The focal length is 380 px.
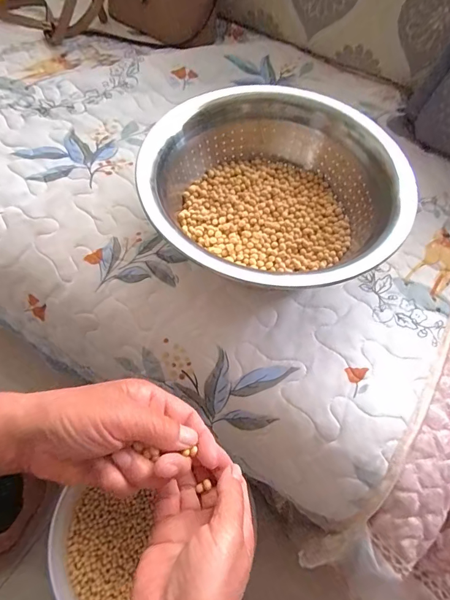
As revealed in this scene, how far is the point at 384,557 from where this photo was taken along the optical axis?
352 millimetres

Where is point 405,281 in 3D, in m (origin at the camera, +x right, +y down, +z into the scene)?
(0.201, -0.021, 0.420)

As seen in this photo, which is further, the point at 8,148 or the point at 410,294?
the point at 8,148

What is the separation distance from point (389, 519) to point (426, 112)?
52.9 centimetres

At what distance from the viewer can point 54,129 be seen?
1.608 ft

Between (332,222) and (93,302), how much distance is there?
0.275m

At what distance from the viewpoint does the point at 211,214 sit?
0.407 meters

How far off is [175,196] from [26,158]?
205mm

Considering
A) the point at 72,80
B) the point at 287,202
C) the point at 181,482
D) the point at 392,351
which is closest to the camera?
the point at 181,482

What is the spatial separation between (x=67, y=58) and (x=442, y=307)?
24.98 inches

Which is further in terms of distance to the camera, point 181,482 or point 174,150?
point 174,150

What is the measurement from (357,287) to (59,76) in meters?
0.501

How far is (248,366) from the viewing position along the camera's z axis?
369 millimetres

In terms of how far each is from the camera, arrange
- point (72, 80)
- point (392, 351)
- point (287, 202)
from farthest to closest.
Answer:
point (72, 80) → point (287, 202) → point (392, 351)

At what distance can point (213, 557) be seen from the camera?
0.226 metres

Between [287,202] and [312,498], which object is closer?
[312,498]

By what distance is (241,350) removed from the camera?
1.226 feet

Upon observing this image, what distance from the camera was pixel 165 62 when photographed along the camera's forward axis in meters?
0.565

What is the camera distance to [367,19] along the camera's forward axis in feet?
1.872

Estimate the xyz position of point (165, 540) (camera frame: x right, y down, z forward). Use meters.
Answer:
(-0.043, 0.172, 0.271)

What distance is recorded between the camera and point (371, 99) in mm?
590

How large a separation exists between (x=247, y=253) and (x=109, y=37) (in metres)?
0.484

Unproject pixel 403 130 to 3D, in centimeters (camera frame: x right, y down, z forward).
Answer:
(27.0, -25.6, 57.2)
